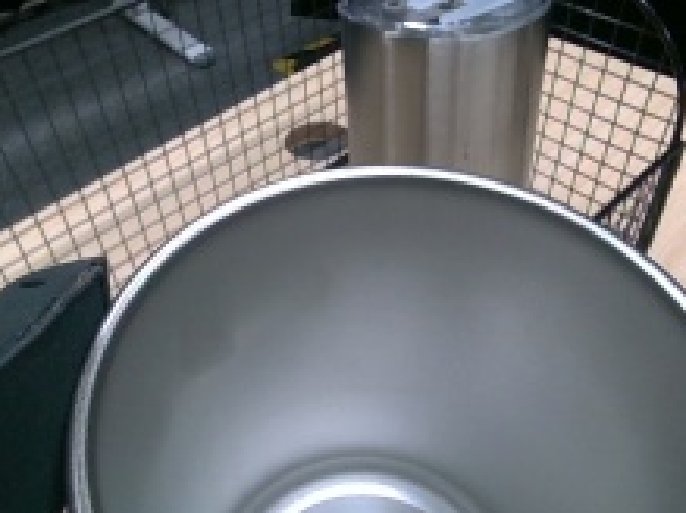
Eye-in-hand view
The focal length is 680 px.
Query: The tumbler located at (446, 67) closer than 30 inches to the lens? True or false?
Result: True
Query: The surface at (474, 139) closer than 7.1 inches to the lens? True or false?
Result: False
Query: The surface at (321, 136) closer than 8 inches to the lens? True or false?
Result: False
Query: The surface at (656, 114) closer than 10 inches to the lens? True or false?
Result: False
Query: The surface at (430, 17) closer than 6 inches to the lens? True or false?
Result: False
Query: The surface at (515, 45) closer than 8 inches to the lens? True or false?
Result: False
